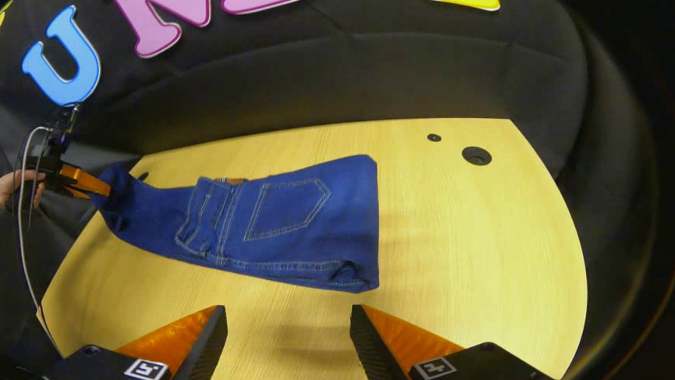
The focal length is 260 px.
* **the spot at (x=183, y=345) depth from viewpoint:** 7.8 centimetres
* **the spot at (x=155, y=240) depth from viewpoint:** 38.8 centimetres
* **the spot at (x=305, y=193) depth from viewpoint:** 37.8 centimetres
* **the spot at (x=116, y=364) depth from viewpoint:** 4.1 centimetres
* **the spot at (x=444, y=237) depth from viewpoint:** 31.3 centimetres
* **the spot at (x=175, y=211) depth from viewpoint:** 41.6 centimetres
